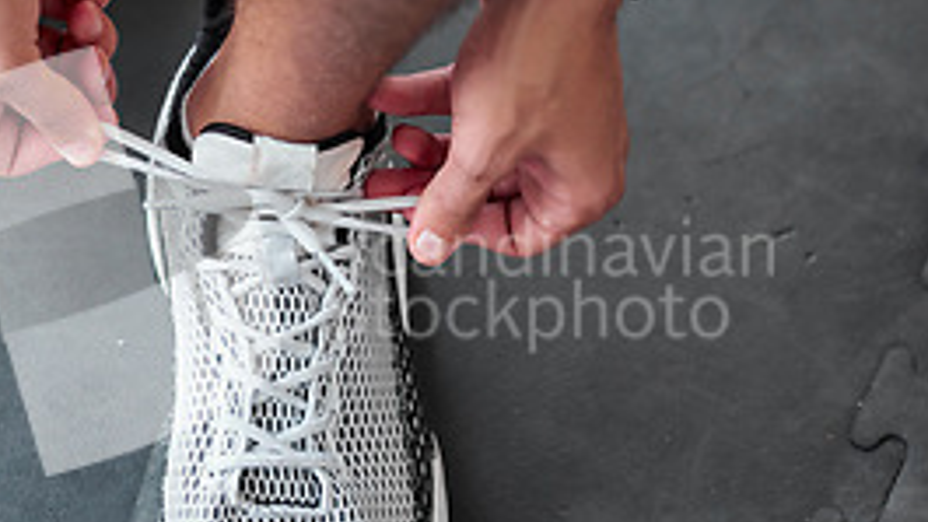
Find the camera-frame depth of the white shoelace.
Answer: about 837 mm
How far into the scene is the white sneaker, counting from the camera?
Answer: about 836 mm
